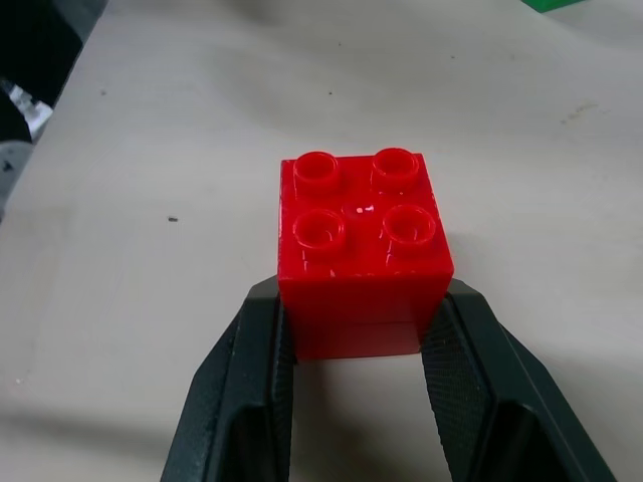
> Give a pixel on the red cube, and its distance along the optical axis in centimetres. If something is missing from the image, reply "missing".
[363, 256], 7.3 cm
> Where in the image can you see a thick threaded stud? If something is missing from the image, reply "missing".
missing
